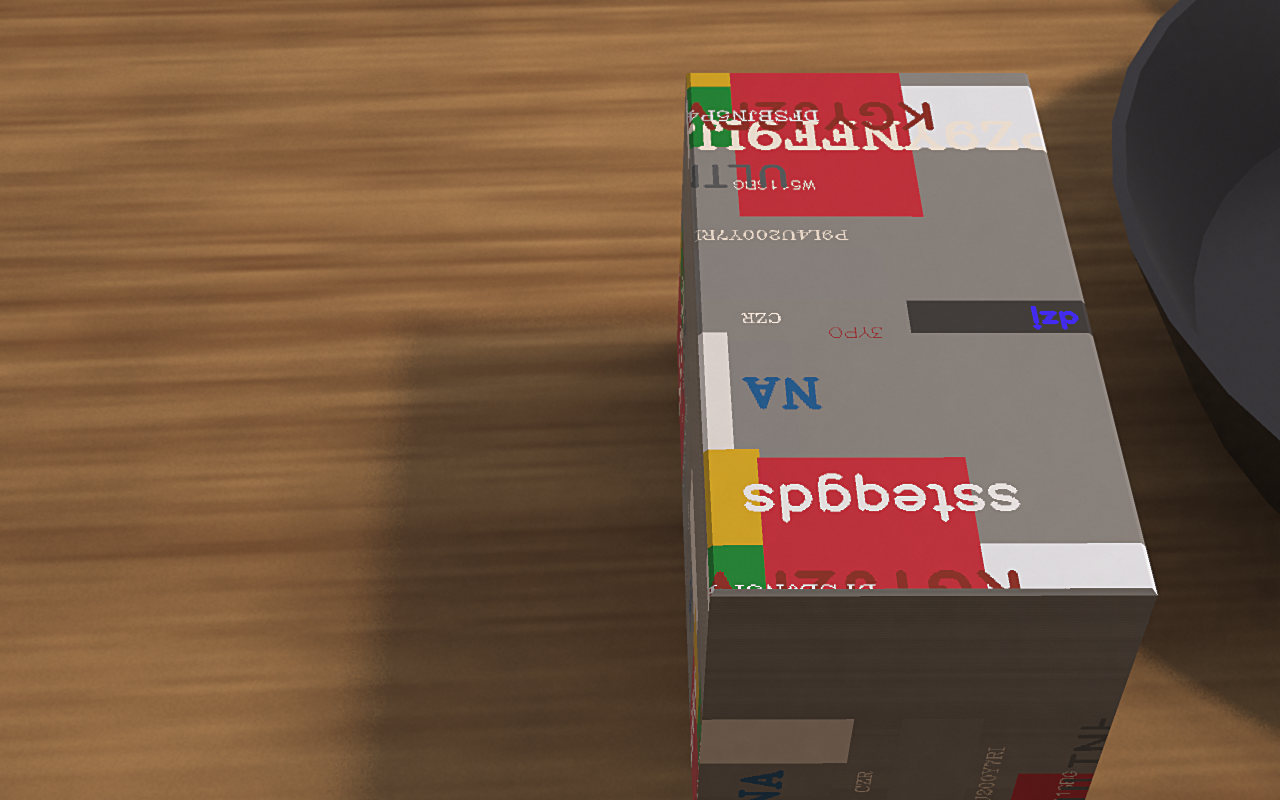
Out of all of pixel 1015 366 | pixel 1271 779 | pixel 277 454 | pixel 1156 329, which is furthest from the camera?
pixel 1156 329

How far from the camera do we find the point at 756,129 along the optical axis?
35.4 cm

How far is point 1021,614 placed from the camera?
0.28 metres

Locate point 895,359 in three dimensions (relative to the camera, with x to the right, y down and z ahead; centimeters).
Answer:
(4.3, -0.7, 31.3)

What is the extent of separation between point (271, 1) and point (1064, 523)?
30.8 centimetres

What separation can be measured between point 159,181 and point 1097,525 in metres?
0.27

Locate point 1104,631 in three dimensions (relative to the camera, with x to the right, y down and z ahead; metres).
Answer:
(0.072, 0.036, 0.287)

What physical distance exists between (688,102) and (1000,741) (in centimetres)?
13.6

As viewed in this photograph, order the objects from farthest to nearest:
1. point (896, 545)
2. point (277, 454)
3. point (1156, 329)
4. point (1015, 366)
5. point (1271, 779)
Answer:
point (1156, 329), point (277, 454), point (1271, 779), point (1015, 366), point (896, 545)

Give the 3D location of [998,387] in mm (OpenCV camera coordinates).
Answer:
(60, -2, 308)

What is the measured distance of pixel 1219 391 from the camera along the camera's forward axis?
1.182 ft

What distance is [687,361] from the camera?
36.2 centimetres

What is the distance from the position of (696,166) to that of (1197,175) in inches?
6.12

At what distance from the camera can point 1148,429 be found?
1.332ft

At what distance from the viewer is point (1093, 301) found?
43.3 cm

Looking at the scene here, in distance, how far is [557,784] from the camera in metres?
0.34

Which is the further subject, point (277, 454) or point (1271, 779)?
point (277, 454)

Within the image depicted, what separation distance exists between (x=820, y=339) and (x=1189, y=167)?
0.539ft

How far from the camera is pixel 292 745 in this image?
0.35 meters

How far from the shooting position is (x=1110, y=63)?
496 millimetres

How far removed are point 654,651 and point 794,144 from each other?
10.2cm

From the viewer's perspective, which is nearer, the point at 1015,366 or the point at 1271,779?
the point at 1015,366

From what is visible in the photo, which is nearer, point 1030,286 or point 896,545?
point 896,545
